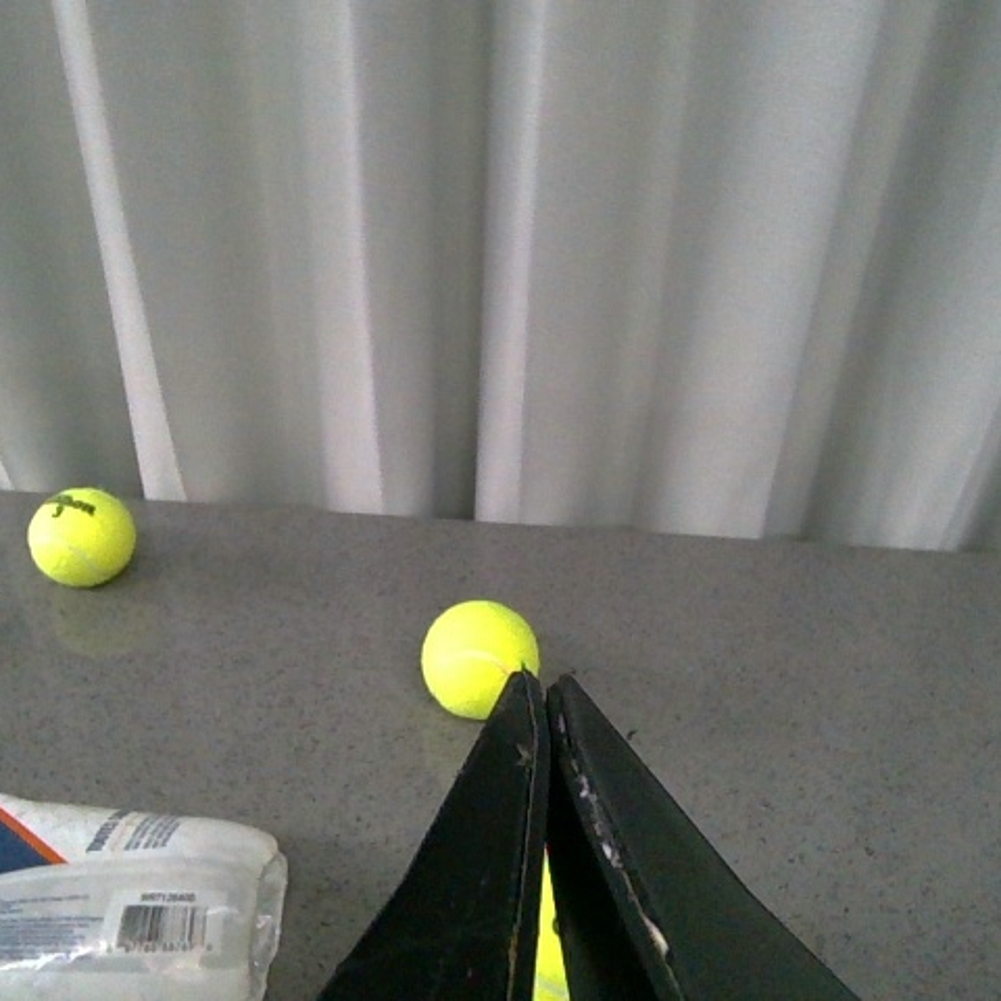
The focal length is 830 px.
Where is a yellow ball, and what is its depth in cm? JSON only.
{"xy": [82, 530], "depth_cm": 55.5}
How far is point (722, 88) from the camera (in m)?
0.515
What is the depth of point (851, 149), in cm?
52.5
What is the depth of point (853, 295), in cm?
59.0
